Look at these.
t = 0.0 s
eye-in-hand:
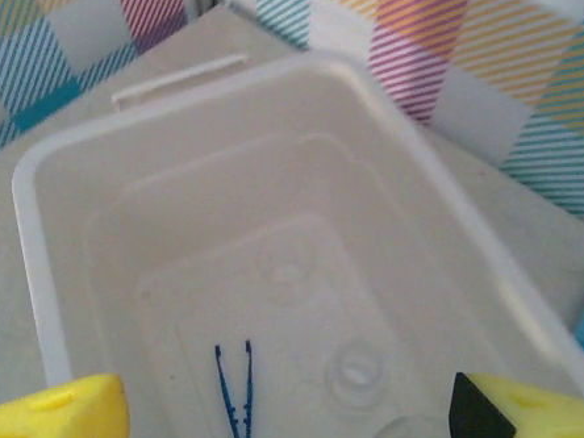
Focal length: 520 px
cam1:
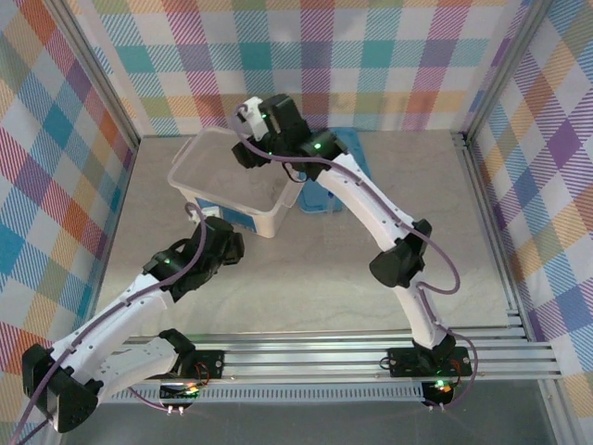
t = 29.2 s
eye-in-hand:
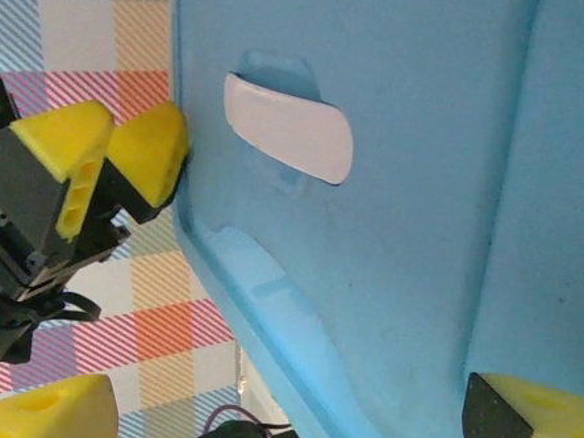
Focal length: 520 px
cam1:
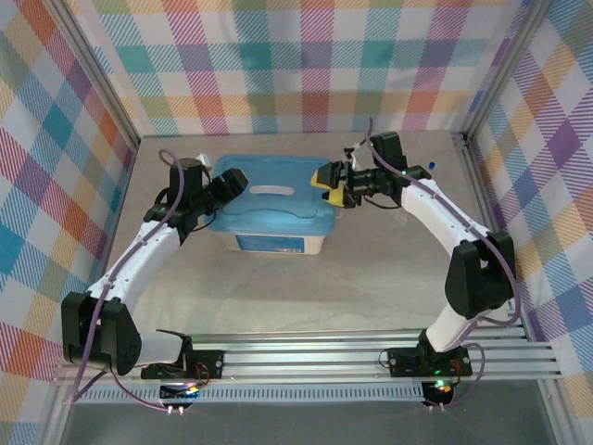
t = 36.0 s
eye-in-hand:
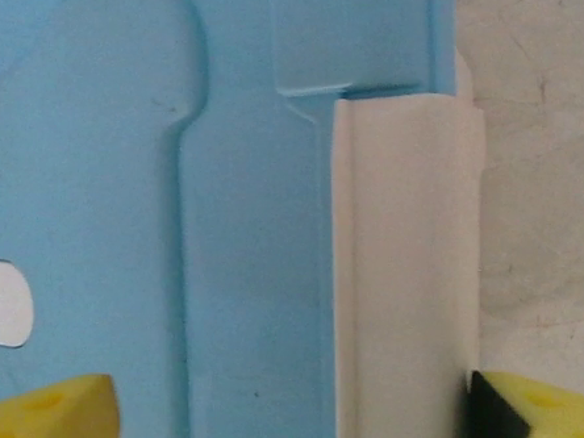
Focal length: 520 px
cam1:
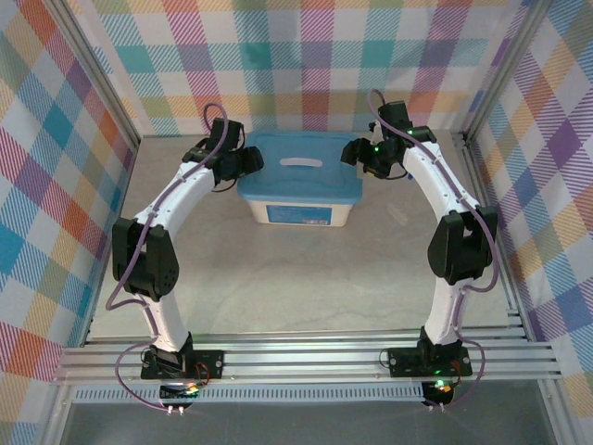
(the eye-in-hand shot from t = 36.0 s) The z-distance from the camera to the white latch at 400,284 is 9 cm.
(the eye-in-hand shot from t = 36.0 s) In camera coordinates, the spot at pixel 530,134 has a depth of 23 cm.
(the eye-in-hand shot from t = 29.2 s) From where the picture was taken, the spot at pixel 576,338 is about 10 cm away.
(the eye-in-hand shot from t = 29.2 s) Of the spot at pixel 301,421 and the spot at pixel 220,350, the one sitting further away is the spot at pixel 220,350.
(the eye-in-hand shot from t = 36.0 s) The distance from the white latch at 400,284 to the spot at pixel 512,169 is 17 cm.
